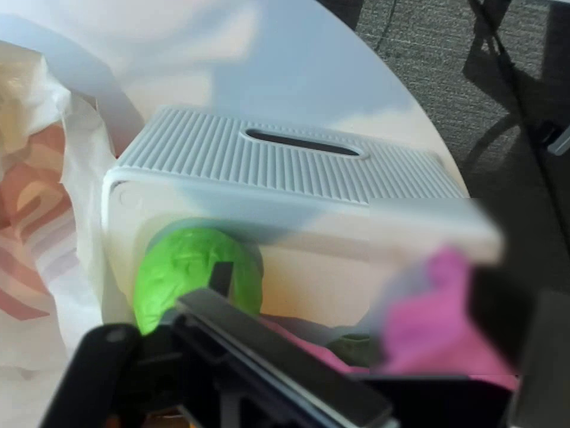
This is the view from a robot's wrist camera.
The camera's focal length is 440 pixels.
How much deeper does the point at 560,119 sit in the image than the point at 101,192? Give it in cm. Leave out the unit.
85.9
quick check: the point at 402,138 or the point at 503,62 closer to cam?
point at 402,138
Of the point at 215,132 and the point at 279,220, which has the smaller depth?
point at 279,220
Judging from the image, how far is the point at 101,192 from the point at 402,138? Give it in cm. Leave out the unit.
27.6
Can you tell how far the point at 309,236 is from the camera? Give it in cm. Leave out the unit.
28.9
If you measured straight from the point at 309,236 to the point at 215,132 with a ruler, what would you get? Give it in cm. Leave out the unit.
12.7
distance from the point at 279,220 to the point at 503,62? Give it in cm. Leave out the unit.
102.9
